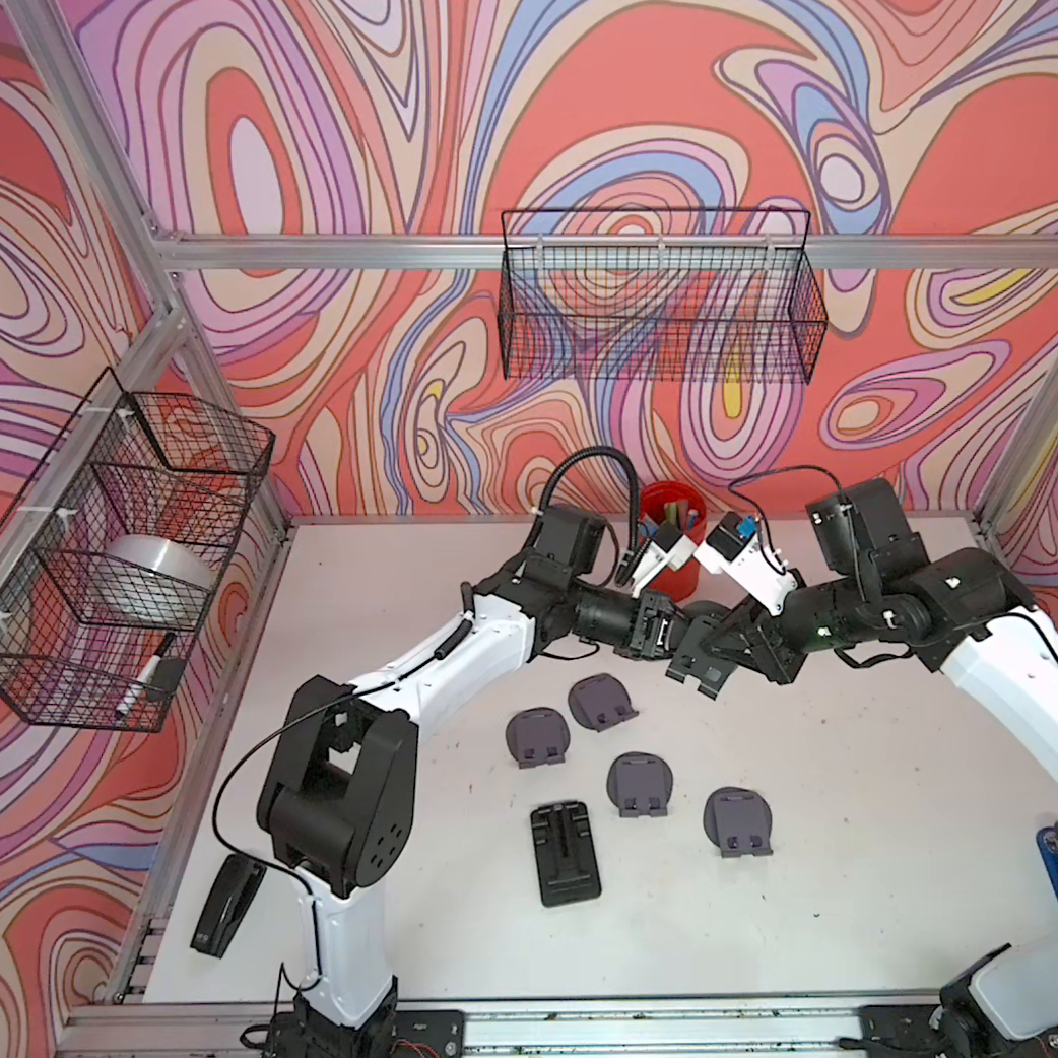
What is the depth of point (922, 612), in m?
0.519
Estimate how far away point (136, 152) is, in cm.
82.9
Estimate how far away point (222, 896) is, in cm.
81.6
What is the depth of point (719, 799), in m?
0.911
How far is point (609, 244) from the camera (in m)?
0.889
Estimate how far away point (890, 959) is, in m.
0.814
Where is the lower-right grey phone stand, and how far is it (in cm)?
(737, 821), 89.4 cm
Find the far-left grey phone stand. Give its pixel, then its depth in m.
(538, 736), 0.969 m
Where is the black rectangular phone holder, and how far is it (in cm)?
(566, 854), 85.4 cm
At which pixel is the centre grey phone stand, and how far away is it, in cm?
(640, 785), 92.4 cm
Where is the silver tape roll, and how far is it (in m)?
(139, 580), 0.708 m
